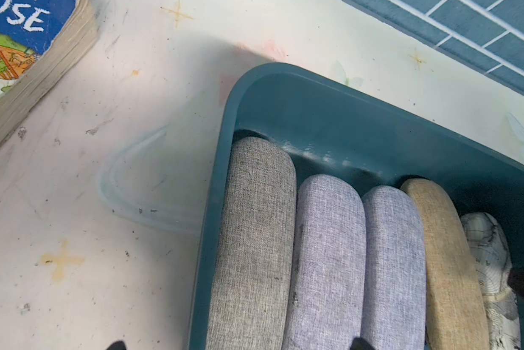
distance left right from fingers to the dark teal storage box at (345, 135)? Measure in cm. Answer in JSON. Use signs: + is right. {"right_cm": 9.4}
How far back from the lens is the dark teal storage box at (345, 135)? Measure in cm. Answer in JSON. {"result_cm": 25.1}
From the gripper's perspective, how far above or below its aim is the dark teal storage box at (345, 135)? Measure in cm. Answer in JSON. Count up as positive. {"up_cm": 0.6}
